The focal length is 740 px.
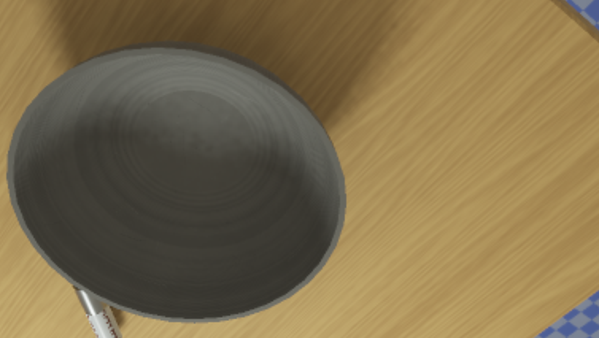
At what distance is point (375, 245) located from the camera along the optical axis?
1.416 ft

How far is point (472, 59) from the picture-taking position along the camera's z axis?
0.364 metres

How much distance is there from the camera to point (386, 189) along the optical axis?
16.13 inches

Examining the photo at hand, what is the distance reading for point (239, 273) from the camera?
403 mm

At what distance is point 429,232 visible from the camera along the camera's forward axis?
42.5cm

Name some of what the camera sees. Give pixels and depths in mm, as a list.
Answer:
- bowl (177, 183): 406 mm
- battery (100, 319): 452 mm

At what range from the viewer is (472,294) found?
17.75 inches
